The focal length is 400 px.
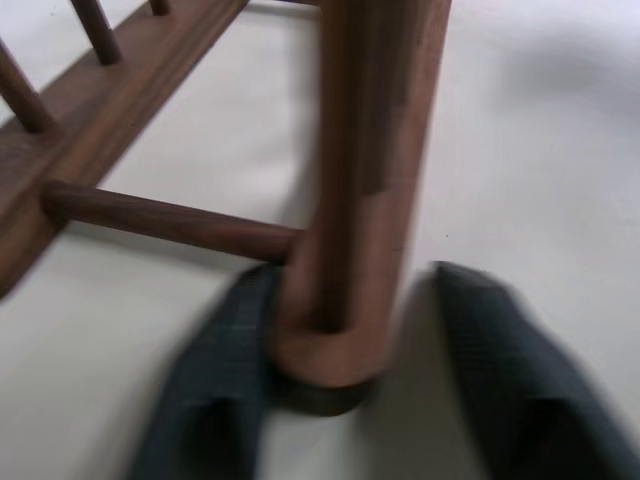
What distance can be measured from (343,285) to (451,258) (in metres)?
0.047

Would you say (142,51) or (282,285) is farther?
(142,51)

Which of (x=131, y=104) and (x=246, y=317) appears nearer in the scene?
(x=246, y=317)

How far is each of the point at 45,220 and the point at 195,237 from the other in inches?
2.02

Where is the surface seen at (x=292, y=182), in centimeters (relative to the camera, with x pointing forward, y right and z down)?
(12.4, -0.9, -1.9)

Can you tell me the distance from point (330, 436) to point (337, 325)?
22mm

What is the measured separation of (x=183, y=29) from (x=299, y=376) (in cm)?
16.1

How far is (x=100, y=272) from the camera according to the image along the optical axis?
4.22 inches

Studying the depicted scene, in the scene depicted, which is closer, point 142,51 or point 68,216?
point 68,216

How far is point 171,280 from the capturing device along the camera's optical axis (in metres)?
0.102

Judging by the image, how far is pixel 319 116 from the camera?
63mm

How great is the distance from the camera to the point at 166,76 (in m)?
0.163

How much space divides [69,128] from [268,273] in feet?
0.321

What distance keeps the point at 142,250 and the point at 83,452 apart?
5.2cm

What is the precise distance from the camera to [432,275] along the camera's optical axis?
108mm

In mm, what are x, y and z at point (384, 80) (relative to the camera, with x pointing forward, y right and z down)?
(60, 10, -25)

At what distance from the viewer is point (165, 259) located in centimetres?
10.7

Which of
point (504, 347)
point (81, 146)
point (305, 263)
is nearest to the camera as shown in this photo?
point (504, 347)

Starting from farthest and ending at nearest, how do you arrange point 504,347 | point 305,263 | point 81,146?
1. point 81,146
2. point 305,263
3. point 504,347

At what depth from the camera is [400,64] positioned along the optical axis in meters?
0.063

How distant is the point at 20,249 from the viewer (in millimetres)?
111

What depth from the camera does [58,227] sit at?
120 mm

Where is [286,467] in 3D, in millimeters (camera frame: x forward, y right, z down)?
(76, -7, 44)
